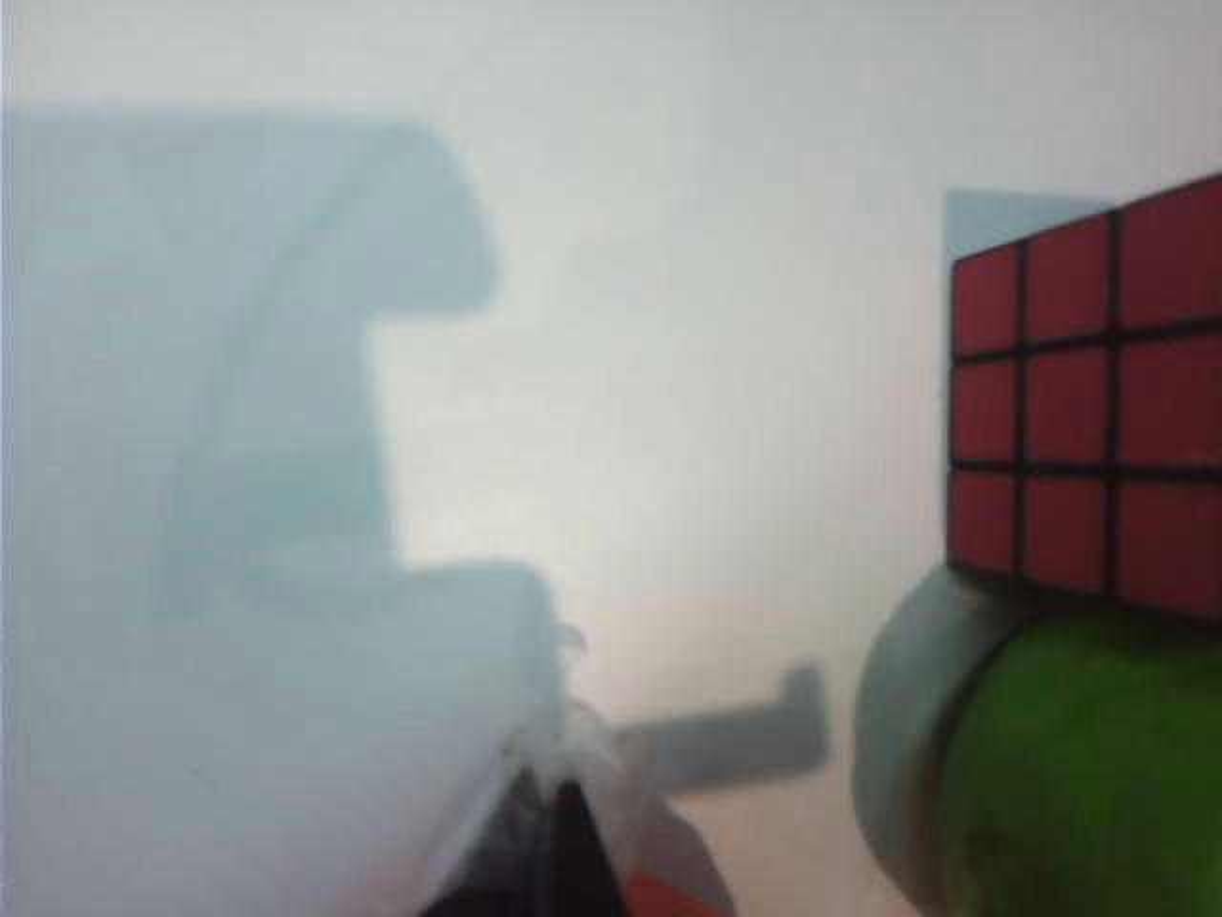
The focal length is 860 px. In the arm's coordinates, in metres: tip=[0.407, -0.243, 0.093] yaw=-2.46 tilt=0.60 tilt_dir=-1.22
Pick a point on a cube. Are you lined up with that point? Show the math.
Cube: pixel (1066, 381)
Going straight down, the gripper lands at: (506, 711)
Offset right in the picture: about 0.080 m
Offset up in the picture: about 0.053 m
Picture right, in the arm's axes = (cos(yaw), sin(yaw)) = (cos(-2.46), sin(-2.46)) = (-0.777, -0.630)
Picture up, in the arm's axes = (-sin(yaw), cos(yaw)) = (0.630, -0.777)
Move = offset right * picture right + offset up * picture up = 0.080 * (-0.777, -0.630) + 0.053 * (0.630, -0.777) = (-0.029, -0.092) m
Goal = tip + move = (0.407, -0.243) + (-0.029, -0.092) = (0.378, -0.335) m
Distance to move = sqrt((-0.029)^2 + (-0.092)^2) = 0.096 m
Lined up (within 0.02 m)? 0.096 >= 0.02, so no
